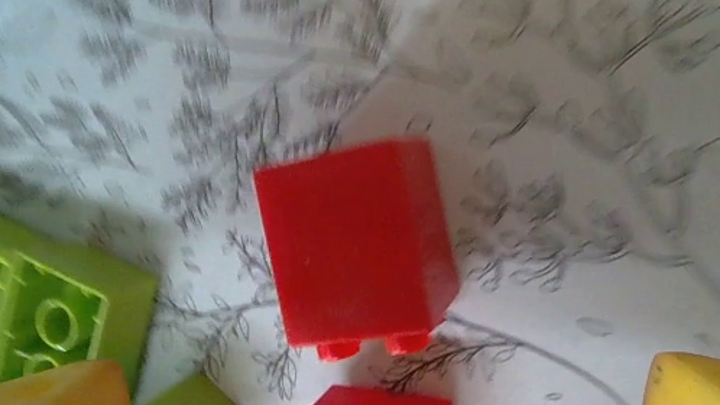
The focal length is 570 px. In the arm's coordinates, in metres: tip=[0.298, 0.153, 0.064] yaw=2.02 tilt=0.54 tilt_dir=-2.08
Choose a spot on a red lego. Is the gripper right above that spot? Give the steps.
Red lego: at (354, 245)
Going straight down, the gripper lands at: (422, 345)
Offset right in the picture: about -0.012 m
Offset up in the picture: about 0.020 m
Picture right, in the arm's axes = (cos(yaw), sin(yaw)) = (cos(2.02), sin(2.02)) = (-0.434, 0.901)
Picture up, in the arm's axes = (-sin(yaw), cos(yaw)) = (-0.901, -0.434)
Move = offset right * picture right + offset up * picture up = -0.012 * (-0.434, 0.901) + 0.020 * (-0.901, -0.434) = (-0.013, -0.019) m
Goal = tip + move = (0.298, 0.153) + (-0.013, -0.019) = (0.285, 0.134) m
Distance to move = sqrt((-0.013)^2 + (-0.019)^2) = 0.023 m
Lined up (within 0.02 m)? 0.023 >= 0.02, so no
